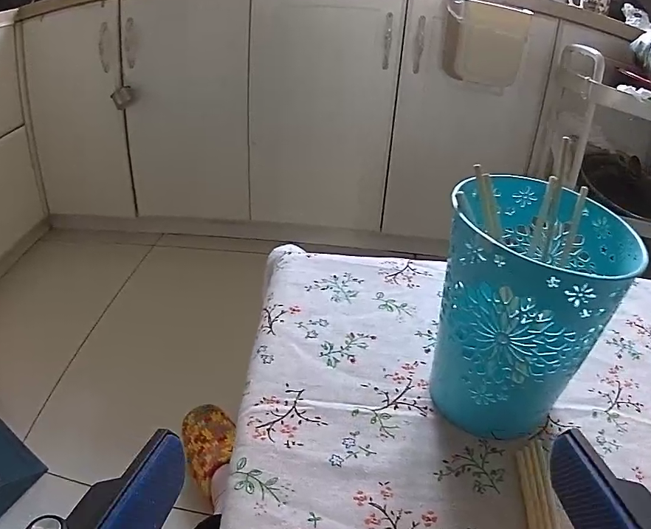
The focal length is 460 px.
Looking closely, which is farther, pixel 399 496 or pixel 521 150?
pixel 521 150

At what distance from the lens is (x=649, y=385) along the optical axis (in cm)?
33.6

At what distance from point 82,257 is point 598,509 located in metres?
1.424

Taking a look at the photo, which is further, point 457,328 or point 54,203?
point 54,203

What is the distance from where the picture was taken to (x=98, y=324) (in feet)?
3.313

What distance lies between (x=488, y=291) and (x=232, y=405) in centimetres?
70.1

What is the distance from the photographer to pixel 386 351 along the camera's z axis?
0.371m

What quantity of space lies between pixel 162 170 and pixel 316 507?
115.5 centimetres

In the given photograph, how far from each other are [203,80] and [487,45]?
2.250 feet

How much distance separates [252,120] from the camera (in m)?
1.122

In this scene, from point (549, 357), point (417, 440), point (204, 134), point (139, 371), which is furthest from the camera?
point (204, 134)

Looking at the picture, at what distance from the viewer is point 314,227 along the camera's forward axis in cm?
127.5

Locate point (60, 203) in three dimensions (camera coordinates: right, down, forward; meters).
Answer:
(-0.876, -0.218, 1.309)

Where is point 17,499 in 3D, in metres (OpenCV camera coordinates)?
(-0.573, 0.402, 0.600)

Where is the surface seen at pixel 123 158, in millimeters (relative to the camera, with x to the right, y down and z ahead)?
(-588, -316, 1208)

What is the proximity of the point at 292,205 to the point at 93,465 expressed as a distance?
0.828 m

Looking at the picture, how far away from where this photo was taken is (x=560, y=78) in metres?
0.914

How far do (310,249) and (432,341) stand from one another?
37.10 inches

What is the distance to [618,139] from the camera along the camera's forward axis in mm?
958

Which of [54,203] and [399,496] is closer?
[399,496]

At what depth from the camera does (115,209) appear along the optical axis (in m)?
1.308

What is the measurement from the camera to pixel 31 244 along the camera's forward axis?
4.162ft

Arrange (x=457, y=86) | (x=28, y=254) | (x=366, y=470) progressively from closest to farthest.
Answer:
(x=366, y=470)
(x=457, y=86)
(x=28, y=254)
